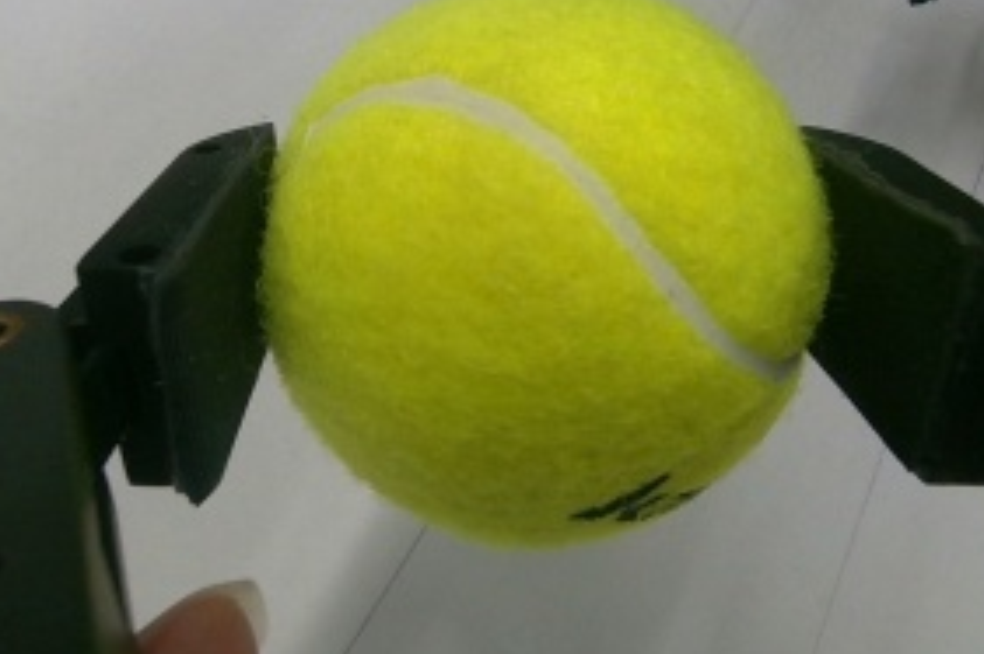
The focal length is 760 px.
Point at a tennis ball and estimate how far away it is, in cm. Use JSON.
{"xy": [548, 243], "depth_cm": 7.6}
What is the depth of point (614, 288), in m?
0.077
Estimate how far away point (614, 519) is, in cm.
8.8
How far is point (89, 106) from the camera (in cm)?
21.8
